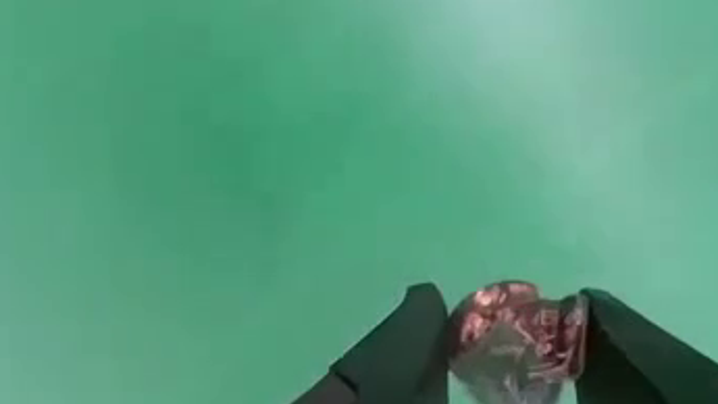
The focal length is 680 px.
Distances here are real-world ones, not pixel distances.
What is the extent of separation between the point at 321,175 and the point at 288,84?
0.066 feet

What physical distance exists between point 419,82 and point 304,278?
4.9cm

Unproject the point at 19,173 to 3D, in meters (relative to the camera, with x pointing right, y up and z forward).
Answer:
(-0.065, 0.005, 0.141)

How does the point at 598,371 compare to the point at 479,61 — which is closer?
the point at 598,371

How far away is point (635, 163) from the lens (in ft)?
0.490

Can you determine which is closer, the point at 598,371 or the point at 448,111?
the point at 598,371

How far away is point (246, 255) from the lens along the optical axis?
148 millimetres

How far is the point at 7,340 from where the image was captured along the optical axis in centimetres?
14.8

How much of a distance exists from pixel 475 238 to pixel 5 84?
0.098 meters

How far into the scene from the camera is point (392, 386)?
0.236 ft

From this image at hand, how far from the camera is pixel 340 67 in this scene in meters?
0.141

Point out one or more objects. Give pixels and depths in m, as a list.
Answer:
- small orange-brown trinket [510, 355]: 0.095 m

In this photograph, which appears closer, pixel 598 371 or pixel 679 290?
pixel 598 371

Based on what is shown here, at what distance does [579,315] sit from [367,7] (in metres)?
0.078

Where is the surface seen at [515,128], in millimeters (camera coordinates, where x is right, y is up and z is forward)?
(35, 16, 146)

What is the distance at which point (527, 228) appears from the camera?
151 millimetres

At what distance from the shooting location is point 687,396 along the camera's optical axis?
6.5 cm

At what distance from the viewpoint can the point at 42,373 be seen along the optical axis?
0.491 ft
